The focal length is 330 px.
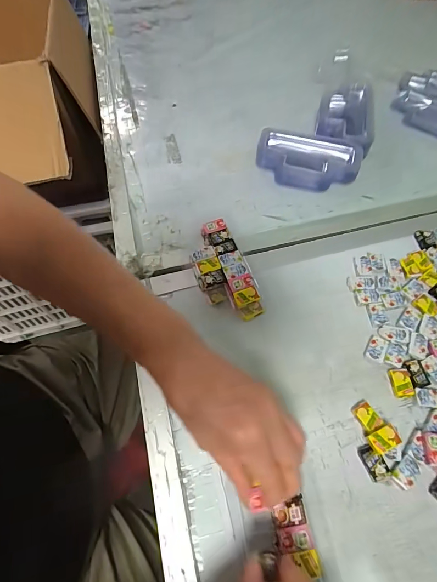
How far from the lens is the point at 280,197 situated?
1.486 feet

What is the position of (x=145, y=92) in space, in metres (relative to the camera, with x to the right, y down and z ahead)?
(-0.130, -0.355, 0.590)

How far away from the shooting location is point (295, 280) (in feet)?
1.28

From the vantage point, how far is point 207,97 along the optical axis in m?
0.58

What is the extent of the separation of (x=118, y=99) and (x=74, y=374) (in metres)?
0.47

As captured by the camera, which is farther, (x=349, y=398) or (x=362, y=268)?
(x=362, y=268)

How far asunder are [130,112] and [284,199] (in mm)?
323

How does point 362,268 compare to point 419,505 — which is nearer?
point 419,505

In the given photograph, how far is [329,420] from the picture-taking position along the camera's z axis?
0.31 metres

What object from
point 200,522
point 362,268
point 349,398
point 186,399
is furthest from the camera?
point 362,268

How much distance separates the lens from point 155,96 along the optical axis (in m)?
0.58

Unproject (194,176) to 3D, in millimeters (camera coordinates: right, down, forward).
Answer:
(-34, -164, 473)

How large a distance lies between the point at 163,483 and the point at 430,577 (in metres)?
0.22

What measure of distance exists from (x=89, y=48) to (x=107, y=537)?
806 millimetres

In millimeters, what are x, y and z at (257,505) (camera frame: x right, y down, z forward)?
(29, 160, 247)

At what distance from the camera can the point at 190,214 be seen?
438 mm

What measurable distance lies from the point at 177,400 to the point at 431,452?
8.96 inches

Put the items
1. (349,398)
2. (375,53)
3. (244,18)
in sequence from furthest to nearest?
(375,53) > (244,18) > (349,398)

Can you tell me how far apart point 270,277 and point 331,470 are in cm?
20.5

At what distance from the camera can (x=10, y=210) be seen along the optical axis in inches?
9.35

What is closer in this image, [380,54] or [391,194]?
[391,194]

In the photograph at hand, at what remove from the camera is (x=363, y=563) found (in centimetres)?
25.9

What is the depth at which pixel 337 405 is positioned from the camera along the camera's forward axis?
31.6 cm
